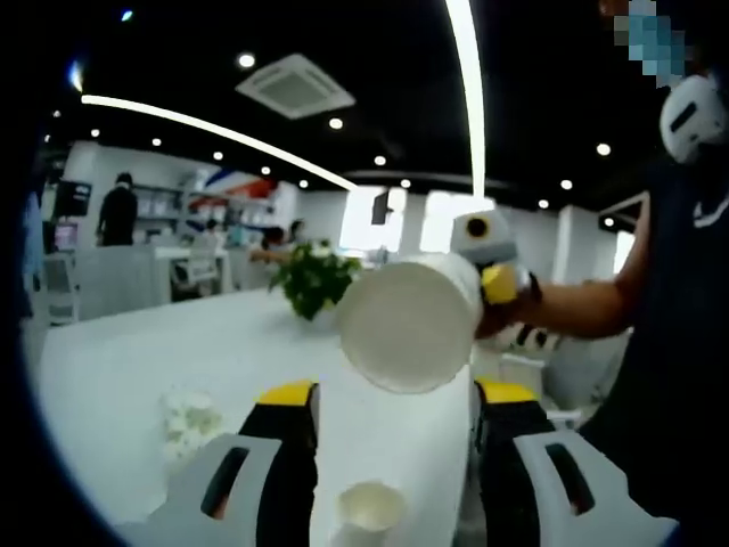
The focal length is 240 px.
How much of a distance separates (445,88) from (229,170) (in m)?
4.911

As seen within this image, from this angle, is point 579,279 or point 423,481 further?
point 579,279

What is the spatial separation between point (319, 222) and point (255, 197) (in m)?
1.899

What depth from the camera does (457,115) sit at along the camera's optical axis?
2400 millimetres

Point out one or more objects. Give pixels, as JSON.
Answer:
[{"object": "table", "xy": [137, 365]}]

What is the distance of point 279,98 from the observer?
5.860 ft

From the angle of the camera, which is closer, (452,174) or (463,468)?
(463,468)

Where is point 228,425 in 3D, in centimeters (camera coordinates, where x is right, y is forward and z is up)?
(-30.1, 31.8, -27.1)

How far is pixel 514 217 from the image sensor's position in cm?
492.3

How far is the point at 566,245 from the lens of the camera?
395.3cm

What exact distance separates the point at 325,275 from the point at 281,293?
0.657 metres

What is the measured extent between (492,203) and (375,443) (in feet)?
18.574

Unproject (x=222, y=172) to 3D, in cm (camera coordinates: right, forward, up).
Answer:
(-375.9, 412.0, 242.2)

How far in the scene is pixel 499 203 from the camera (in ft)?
16.553

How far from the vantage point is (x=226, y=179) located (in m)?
4.246

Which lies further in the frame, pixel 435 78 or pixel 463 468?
pixel 435 78

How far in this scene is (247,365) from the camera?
0.540m

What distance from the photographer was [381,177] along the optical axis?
5.213 metres
